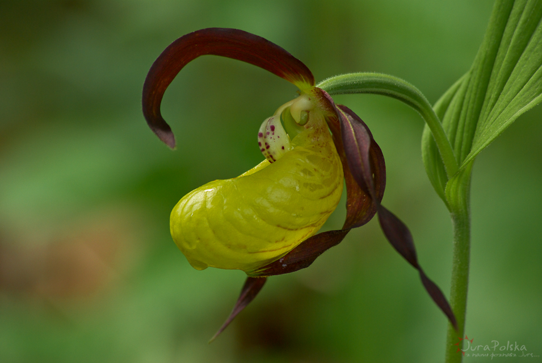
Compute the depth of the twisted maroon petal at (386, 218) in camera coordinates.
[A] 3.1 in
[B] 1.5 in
[A]
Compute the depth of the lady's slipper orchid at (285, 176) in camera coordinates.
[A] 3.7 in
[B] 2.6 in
[A]
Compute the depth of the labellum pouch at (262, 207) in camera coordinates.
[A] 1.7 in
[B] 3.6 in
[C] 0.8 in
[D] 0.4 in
[B]
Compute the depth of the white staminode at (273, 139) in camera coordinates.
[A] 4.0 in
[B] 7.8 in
[A]
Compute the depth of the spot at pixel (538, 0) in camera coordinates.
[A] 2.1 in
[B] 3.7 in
[B]
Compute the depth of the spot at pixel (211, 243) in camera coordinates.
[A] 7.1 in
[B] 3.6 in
[B]
